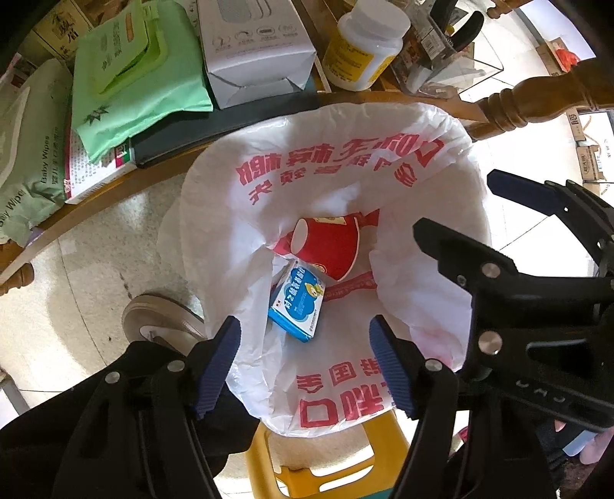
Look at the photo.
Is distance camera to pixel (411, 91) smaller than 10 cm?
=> no
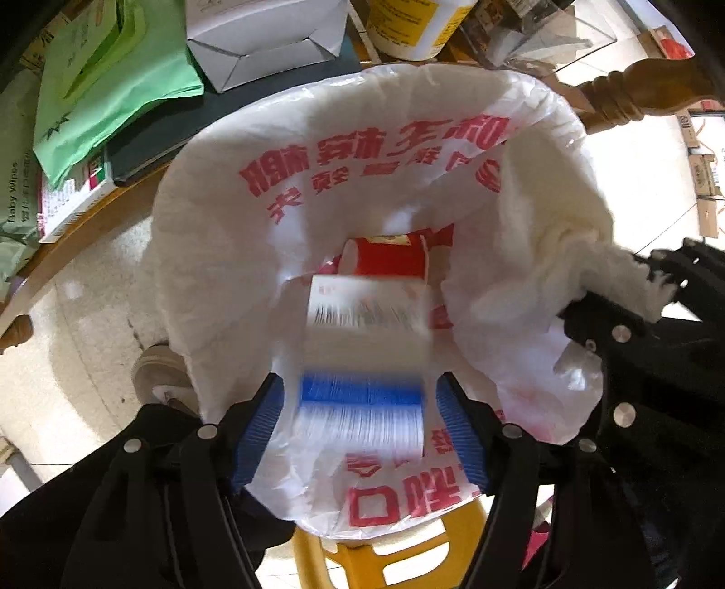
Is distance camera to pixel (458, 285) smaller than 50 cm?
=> yes
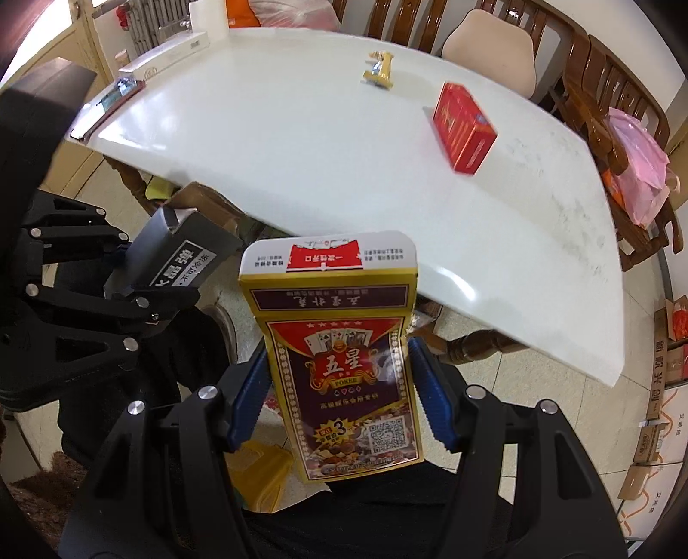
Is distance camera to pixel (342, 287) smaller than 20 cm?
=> yes
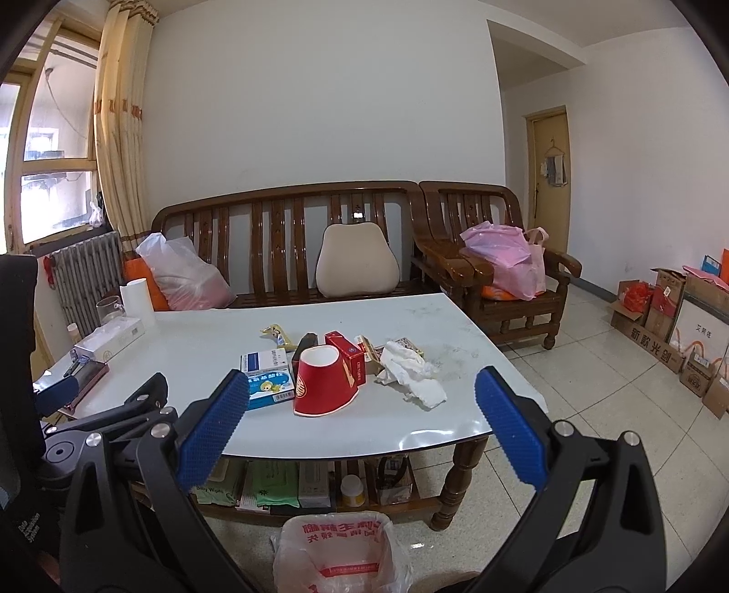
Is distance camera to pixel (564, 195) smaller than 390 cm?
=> yes
